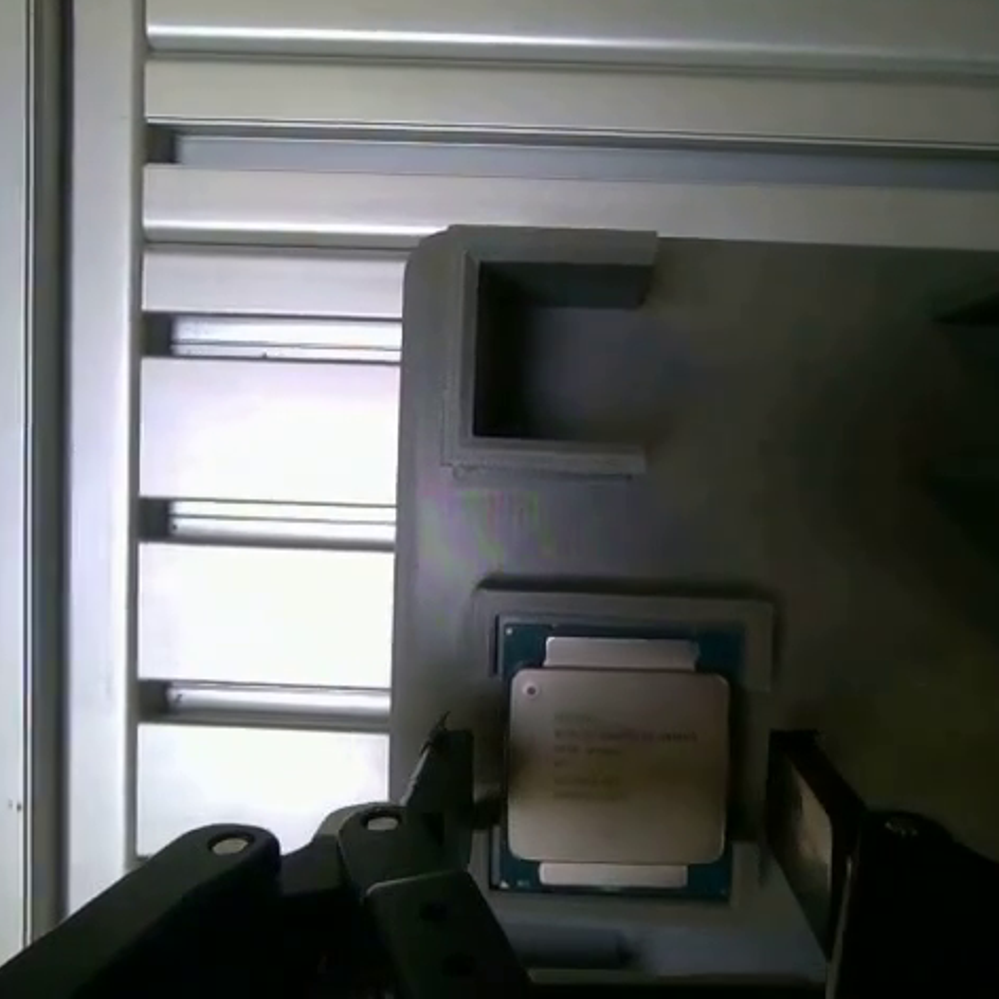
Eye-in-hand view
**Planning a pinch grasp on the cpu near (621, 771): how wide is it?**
Approx. 4.3 centimeters

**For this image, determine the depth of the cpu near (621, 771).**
Approx. 15.9 centimeters

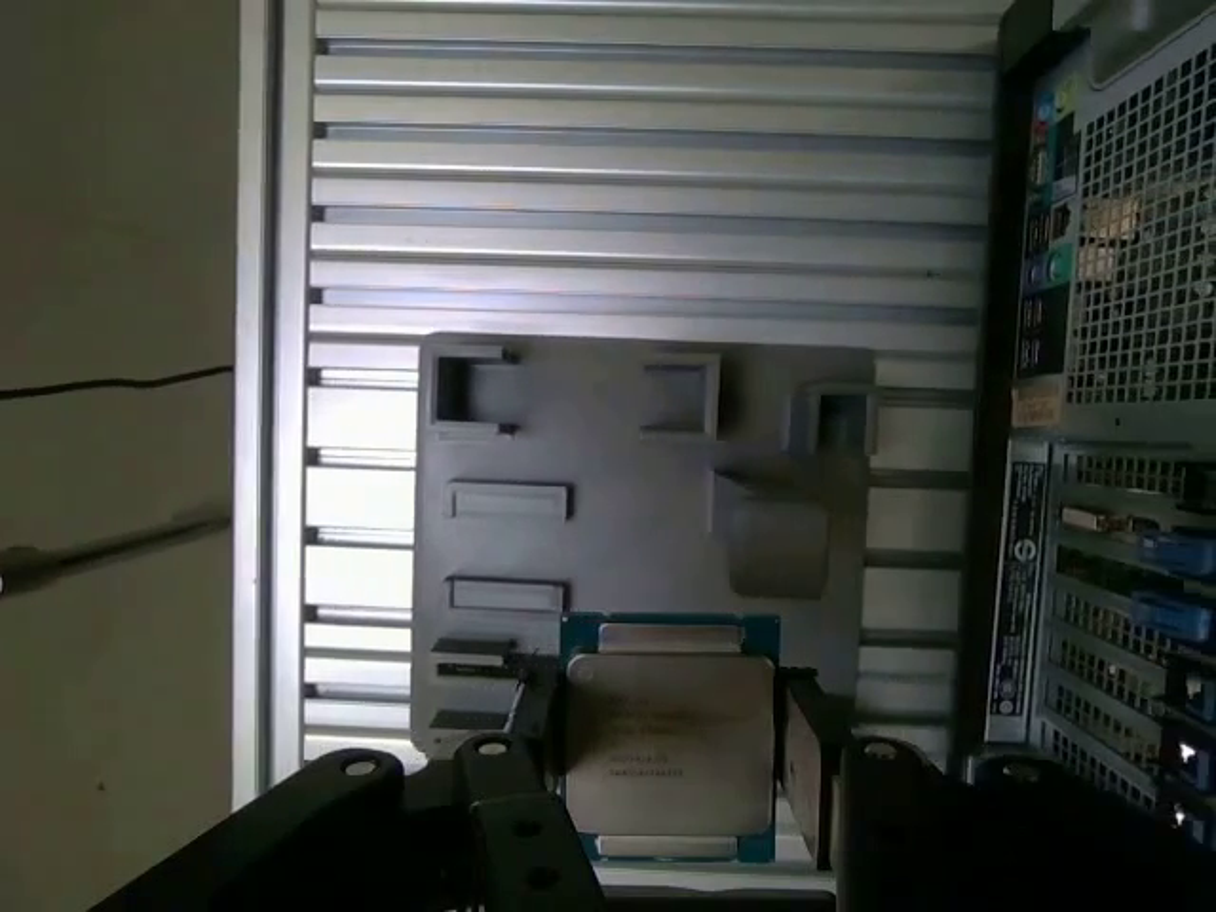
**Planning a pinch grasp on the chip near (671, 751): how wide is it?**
Approx. 4.3 centimeters

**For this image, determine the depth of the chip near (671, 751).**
Approx. 15.4 centimeters

